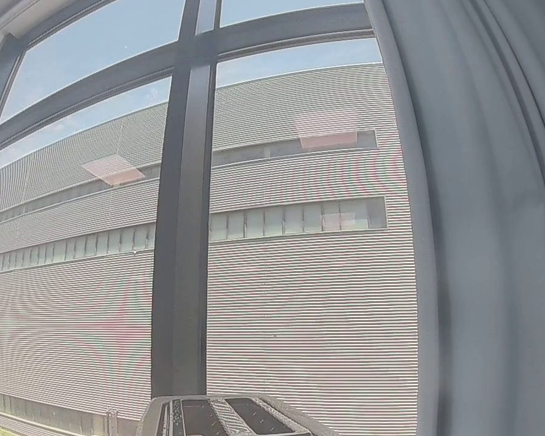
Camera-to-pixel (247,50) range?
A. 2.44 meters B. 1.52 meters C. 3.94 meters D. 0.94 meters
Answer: D
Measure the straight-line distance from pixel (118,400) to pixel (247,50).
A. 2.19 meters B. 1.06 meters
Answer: B
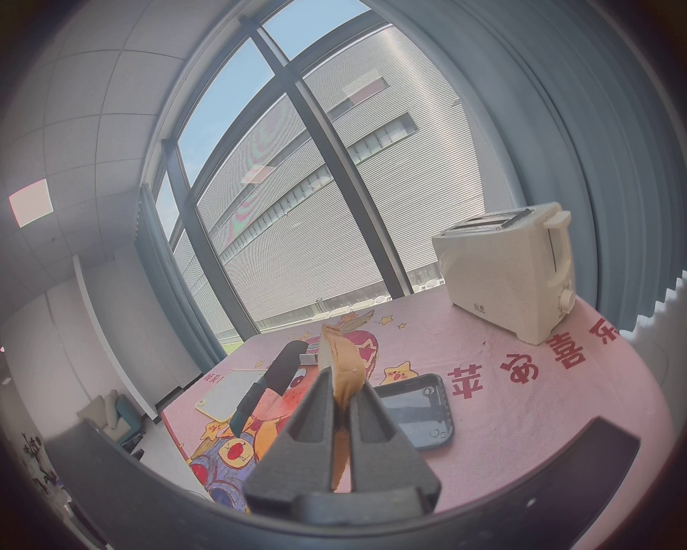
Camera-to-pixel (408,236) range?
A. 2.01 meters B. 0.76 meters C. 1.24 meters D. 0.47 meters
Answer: B
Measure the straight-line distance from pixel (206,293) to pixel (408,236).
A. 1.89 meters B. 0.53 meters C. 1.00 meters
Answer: A
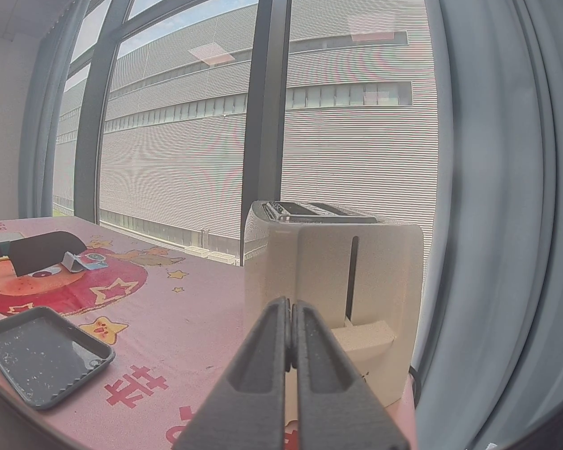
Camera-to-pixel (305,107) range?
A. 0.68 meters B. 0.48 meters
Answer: A
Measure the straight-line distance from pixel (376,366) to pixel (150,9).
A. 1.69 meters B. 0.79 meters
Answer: A
